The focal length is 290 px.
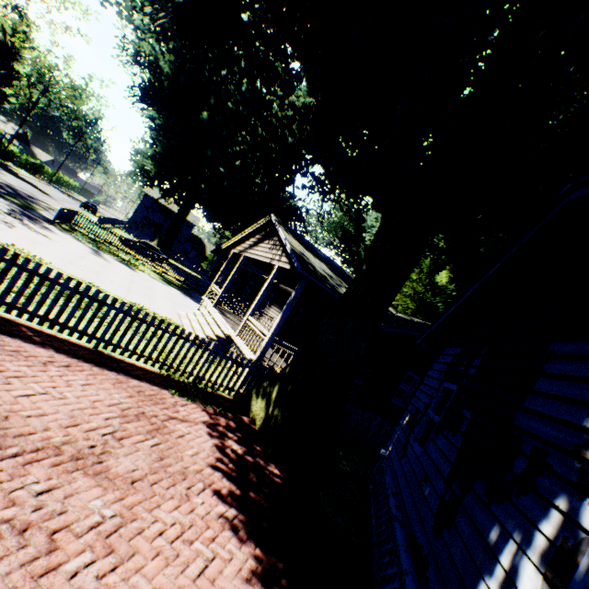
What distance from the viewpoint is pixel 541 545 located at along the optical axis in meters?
2.35

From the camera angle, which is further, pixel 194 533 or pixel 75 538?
pixel 194 533

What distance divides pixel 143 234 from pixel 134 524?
53824 millimetres

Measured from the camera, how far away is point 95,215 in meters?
46.9

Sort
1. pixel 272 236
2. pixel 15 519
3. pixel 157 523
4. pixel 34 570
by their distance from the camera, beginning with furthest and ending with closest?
pixel 272 236, pixel 157 523, pixel 15 519, pixel 34 570

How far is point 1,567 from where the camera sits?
8.19 ft

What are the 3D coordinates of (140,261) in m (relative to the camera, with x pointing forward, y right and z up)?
(26.12, -13.67, 2.90)

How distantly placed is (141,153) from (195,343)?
4368 cm

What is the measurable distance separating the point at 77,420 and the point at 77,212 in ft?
80.0

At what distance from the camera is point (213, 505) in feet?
14.6

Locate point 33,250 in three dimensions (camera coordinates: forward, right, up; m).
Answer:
(11.41, -10.11, 1.69)

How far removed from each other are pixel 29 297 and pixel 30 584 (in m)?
5.51

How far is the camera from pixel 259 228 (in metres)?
15.9

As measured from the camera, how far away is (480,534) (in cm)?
305

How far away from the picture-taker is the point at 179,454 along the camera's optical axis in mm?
5105

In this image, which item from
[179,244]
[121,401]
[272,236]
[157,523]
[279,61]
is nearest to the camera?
[157,523]

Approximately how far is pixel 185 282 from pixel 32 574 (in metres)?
26.5

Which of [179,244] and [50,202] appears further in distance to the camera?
[179,244]

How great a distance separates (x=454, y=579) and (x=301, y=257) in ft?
28.9

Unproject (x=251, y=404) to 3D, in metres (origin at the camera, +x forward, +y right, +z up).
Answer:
(8.27, -1.20, -3.09)

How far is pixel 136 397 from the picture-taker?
19.7 ft

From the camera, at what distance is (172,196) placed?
154 feet
